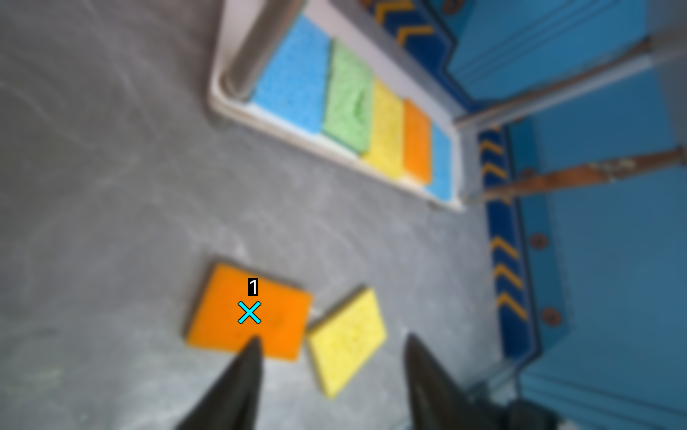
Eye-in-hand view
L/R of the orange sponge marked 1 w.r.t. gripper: Left
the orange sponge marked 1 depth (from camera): 24.1 centimetres
